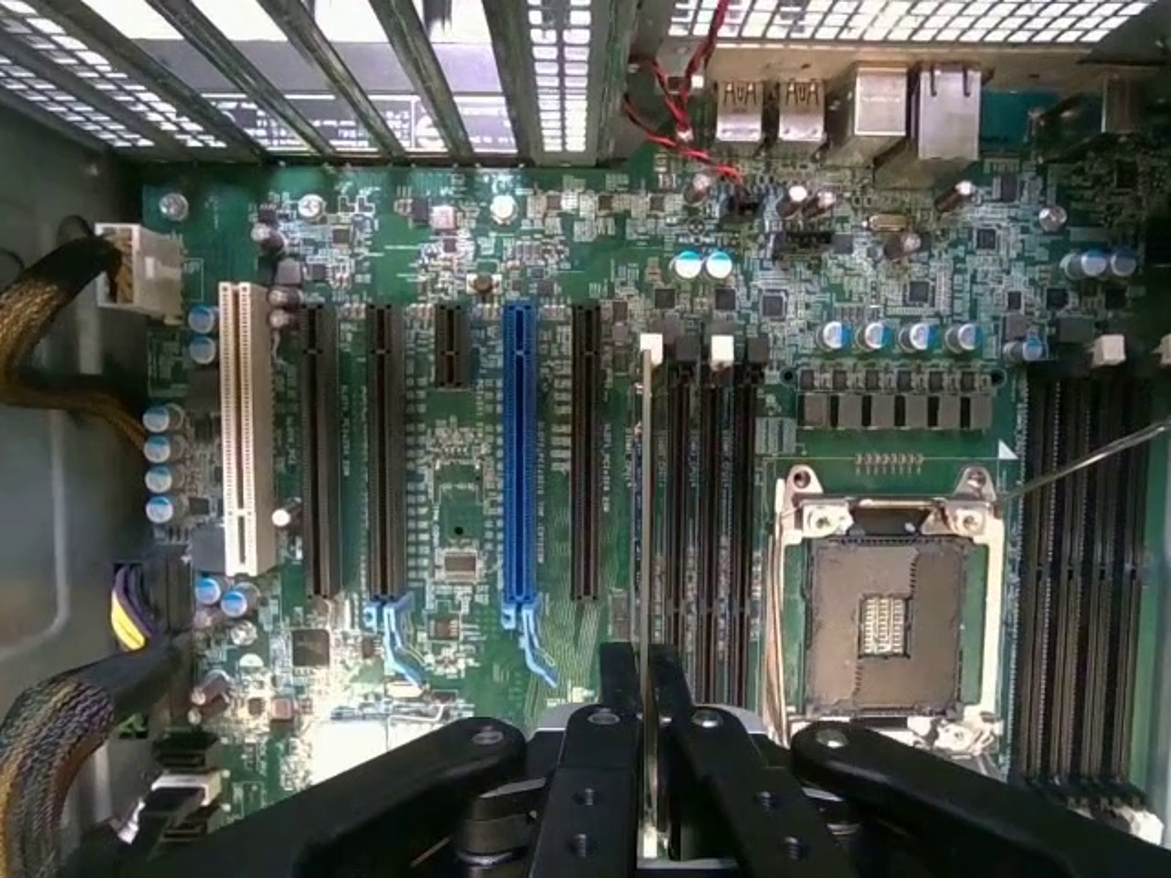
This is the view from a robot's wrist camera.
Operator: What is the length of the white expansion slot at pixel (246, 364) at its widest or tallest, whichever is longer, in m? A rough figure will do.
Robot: 0.08 m
